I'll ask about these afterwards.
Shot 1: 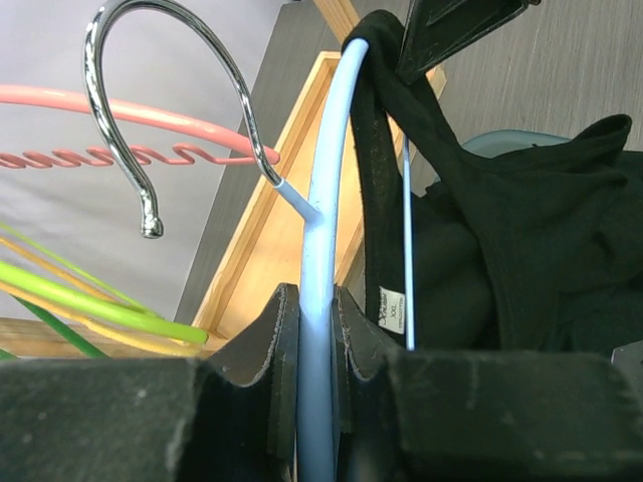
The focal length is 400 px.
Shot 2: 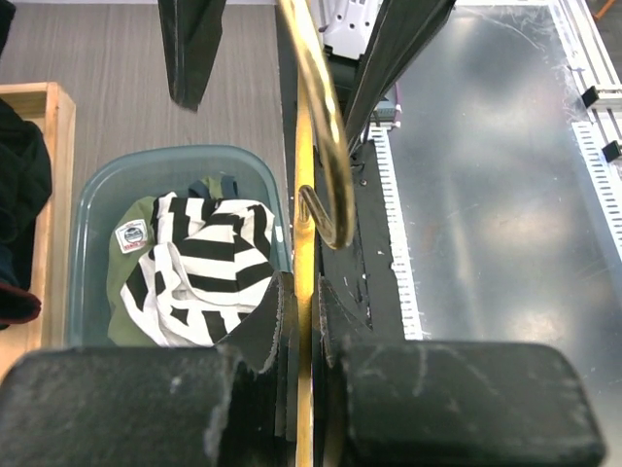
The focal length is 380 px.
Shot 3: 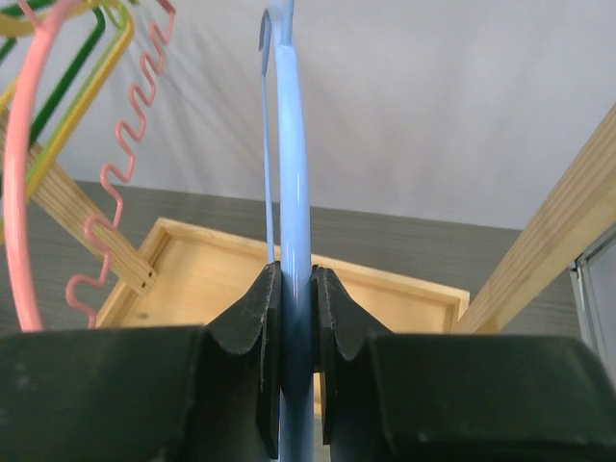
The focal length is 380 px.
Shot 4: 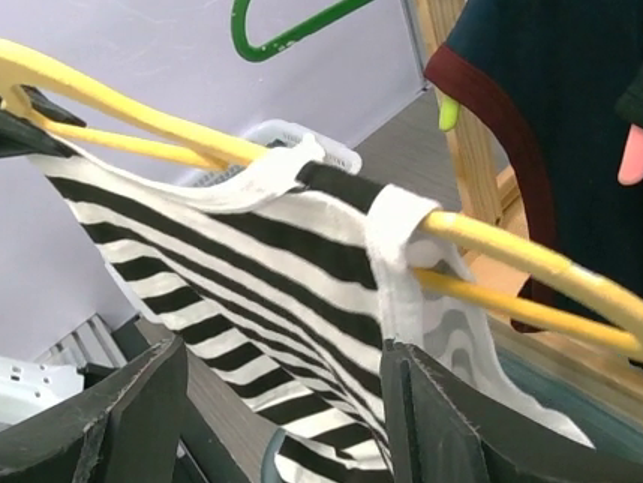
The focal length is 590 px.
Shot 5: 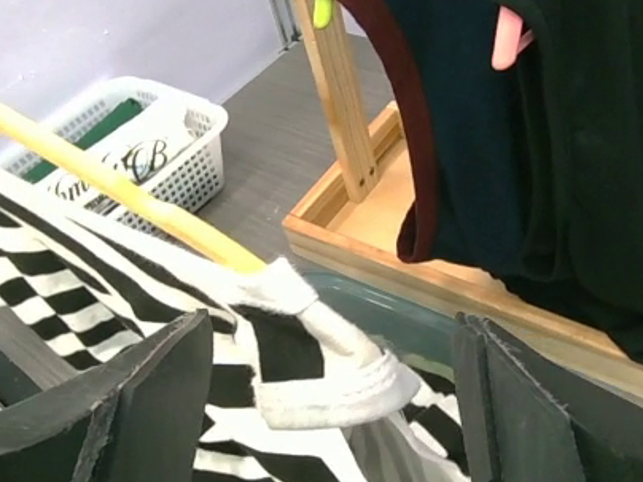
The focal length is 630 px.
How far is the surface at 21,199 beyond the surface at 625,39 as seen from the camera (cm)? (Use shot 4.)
48.5cm
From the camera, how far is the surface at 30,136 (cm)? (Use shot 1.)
52.7cm
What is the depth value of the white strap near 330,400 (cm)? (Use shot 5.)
15.1cm
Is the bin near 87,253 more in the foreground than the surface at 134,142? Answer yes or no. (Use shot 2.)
yes
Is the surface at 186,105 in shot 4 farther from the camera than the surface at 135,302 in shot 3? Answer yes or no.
yes
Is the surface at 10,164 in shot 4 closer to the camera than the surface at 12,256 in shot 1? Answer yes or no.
no
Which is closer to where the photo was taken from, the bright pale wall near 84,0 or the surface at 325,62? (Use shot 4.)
the bright pale wall near 84,0
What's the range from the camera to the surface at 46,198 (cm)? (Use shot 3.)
44.9cm
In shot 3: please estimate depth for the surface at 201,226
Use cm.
75.9cm
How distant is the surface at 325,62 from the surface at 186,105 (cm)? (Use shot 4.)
25.1cm
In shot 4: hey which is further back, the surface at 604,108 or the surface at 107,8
the surface at 107,8
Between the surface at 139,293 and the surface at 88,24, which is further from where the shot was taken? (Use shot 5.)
the surface at 88,24
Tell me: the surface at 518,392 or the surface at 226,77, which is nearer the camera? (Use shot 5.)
the surface at 518,392
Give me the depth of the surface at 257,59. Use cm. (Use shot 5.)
109.6cm
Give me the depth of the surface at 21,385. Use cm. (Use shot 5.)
70.2cm
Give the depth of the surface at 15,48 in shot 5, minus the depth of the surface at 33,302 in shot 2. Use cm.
44.7cm
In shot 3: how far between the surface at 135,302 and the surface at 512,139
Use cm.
66.8cm
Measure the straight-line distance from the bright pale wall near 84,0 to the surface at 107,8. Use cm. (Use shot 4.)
2.9cm
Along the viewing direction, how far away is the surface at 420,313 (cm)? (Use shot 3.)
61.9cm
